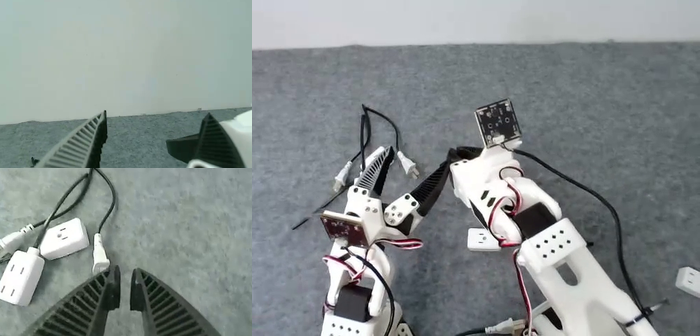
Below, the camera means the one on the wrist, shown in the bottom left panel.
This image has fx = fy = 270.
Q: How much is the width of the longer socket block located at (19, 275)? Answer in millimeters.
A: 33 mm.
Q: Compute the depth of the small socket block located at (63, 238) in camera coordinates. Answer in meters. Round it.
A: 0.29 m.
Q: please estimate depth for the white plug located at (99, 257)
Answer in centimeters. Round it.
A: 27 cm.
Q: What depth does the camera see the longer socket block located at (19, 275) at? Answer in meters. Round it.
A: 0.26 m.
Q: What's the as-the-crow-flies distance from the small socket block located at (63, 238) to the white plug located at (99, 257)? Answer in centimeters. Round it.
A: 5 cm.
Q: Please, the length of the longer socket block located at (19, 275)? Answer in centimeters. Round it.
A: 6 cm.
